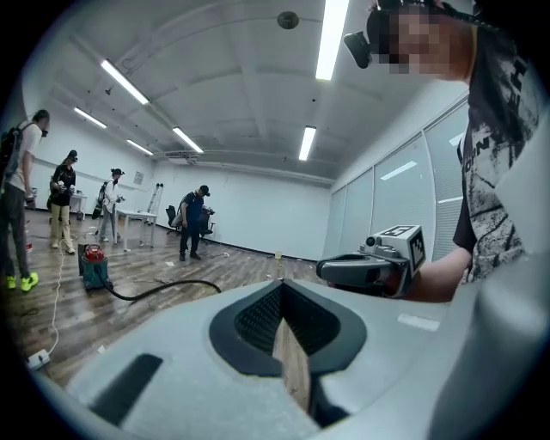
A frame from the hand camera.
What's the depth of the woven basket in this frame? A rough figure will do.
Can't see any woven basket.
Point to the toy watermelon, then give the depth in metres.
Toy watermelon not visible.
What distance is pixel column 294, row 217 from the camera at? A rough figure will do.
4.3 m.
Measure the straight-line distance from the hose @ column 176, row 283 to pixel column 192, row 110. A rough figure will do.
4.0 m.
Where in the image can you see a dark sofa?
Not visible.
